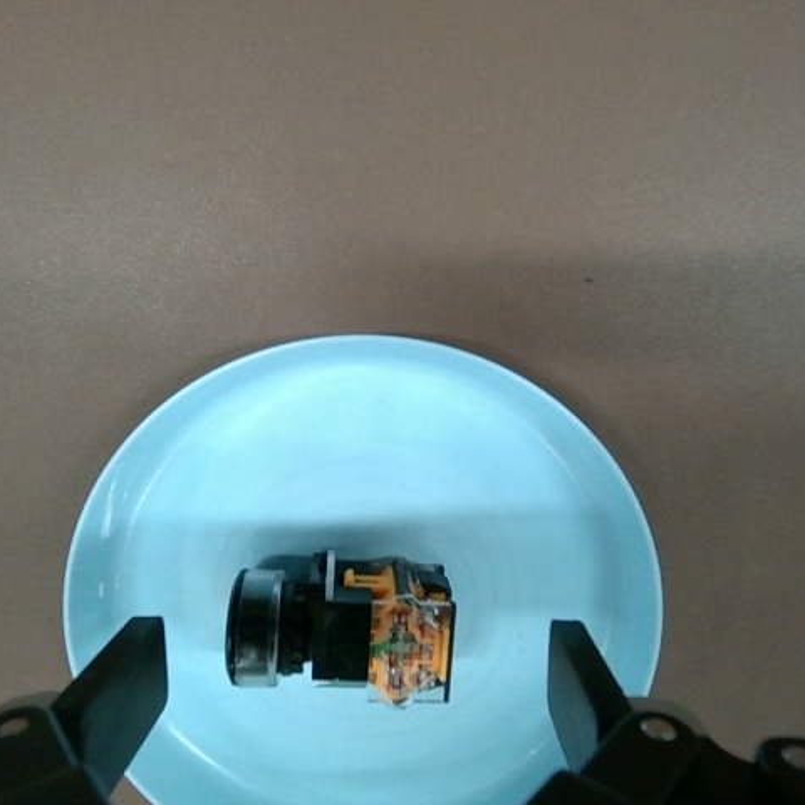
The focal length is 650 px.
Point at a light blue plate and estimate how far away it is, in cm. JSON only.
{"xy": [361, 445], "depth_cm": 20.4}
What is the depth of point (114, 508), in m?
0.200
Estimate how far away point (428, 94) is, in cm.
19.0
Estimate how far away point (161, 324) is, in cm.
20.2
